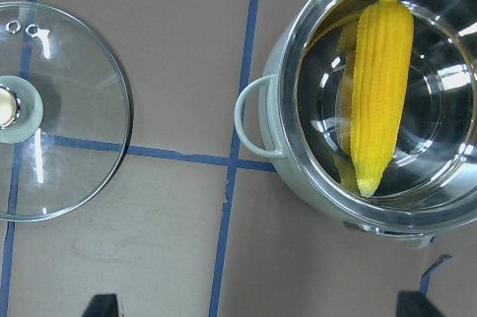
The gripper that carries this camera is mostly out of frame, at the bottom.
Give the along-axis distance from the fingertip plane to the corn at pixel (386, 23). About 30.0 centimeters.
How should the jaws travel relative to themselves to get to the lid at pixel (21, 116)? 21.9 centimeters to the left, 5.2 centimeters up, 31.1 centimeters forward.
Identify whether the end effector should move up or down in the wrist image to point at the corn at pixel (386, 23). Up.
Looking at this frame, should the TCP go left to align with the corn at pixel (386, 23)? No.
